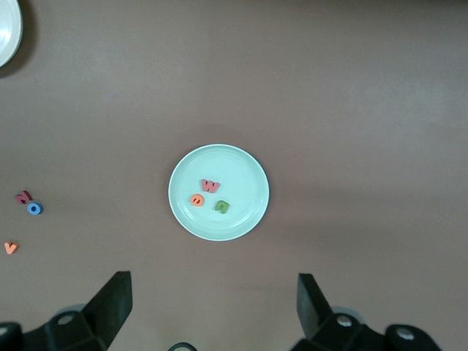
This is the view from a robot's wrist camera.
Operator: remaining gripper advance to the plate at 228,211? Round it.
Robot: 0.42 meters.
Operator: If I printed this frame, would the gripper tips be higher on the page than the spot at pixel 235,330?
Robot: Yes.
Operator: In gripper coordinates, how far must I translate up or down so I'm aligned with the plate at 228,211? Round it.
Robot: 0.06 meters down.
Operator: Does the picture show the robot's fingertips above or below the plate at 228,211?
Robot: Below.
